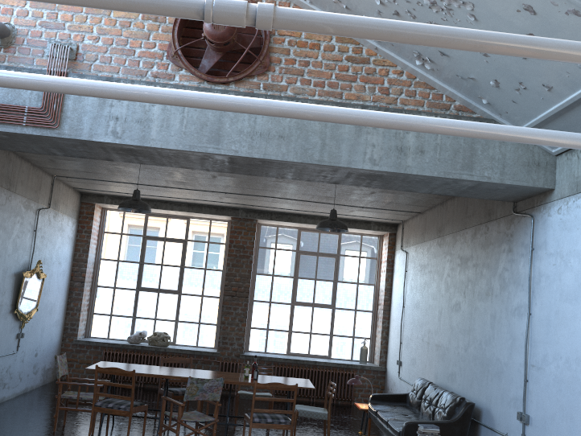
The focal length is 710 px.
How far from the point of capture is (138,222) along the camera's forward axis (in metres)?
16.1

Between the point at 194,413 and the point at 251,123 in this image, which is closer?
the point at 251,123

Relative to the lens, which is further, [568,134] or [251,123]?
[251,123]

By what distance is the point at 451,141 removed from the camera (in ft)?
23.9

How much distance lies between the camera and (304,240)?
640 inches

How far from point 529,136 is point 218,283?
1256 cm

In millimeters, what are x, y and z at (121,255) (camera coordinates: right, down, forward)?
(-3773, 830, 16009)

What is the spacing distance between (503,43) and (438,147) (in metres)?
4.60

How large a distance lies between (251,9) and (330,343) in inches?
546

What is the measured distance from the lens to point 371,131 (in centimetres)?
724

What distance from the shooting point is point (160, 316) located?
626 inches

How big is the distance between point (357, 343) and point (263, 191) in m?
5.14

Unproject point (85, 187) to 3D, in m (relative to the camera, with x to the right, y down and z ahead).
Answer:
(-4.08, -0.62, 14.28)

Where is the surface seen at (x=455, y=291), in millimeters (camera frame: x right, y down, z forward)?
(2445, 1087, 10541)

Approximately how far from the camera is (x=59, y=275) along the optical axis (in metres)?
14.2

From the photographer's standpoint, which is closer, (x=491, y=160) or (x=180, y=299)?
(x=491, y=160)

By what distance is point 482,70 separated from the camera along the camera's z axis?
257 inches

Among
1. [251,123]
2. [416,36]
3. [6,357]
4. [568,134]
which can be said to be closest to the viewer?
[416,36]

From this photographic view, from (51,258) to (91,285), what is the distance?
2284 mm

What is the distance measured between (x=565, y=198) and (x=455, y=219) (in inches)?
155

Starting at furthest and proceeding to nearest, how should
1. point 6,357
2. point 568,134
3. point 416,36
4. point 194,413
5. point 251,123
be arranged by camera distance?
point 6,357, point 194,413, point 251,123, point 568,134, point 416,36

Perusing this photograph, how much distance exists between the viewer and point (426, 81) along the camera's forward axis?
24.3 ft

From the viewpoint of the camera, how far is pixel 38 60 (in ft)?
23.8
